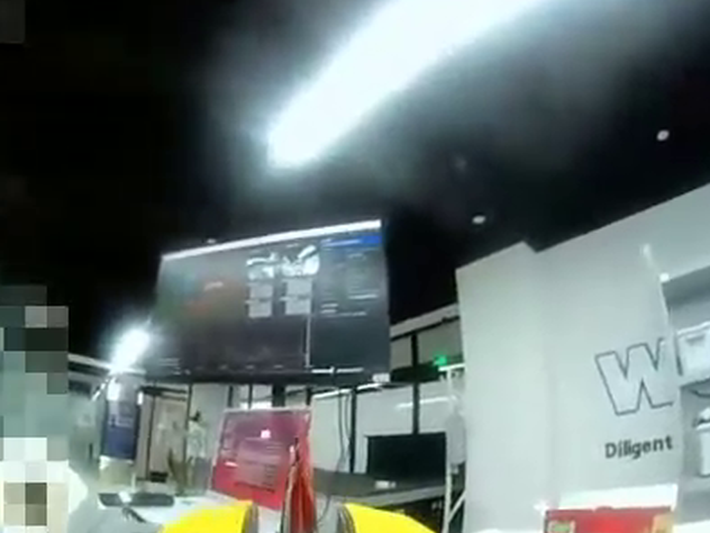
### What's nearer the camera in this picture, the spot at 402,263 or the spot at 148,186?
spot at 148,186

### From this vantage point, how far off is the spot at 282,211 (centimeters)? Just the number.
276

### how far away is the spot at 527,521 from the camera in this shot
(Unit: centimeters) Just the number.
204

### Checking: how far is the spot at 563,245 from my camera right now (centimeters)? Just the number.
284

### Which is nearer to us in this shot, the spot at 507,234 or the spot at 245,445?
spot at 245,445

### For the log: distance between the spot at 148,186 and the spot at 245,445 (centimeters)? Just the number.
226

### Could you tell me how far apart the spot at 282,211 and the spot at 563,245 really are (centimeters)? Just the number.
226

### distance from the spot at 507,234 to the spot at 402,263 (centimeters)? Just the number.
96

